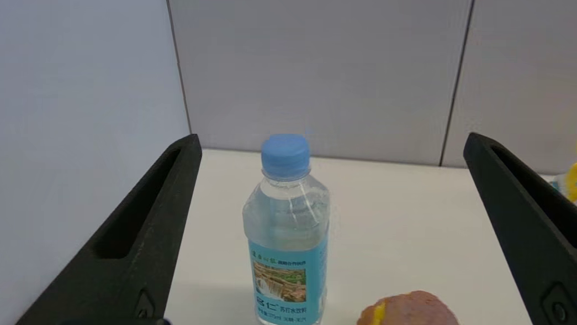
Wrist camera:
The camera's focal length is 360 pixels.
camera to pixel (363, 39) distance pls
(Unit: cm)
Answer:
Approx. 46.7 cm
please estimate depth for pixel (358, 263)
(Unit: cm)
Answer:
Approx. 36.8 cm
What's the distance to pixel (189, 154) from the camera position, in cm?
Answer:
Approx. 11.4 cm
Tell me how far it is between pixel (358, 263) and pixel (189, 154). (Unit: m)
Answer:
Approx. 0.295 m
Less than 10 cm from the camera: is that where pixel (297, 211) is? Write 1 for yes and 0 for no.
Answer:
0
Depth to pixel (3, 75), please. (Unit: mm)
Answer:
Approx. 292 mm
